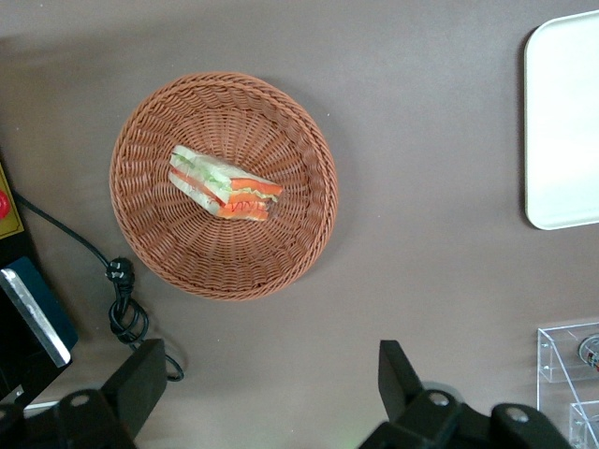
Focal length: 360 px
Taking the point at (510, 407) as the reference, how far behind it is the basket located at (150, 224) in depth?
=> I'd say 0.405 m.
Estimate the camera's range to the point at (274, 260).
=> Depth: 0.516 m.
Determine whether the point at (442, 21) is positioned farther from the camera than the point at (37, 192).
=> No.
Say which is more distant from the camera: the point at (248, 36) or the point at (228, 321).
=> Looks like the point at (228, 321).
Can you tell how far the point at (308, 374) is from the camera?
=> The point at (308, 374) sits about 0.594 m away.
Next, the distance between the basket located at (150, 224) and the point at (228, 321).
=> Looks like 0.191 m.
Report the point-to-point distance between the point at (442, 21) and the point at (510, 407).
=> It comes to 0.474 m.
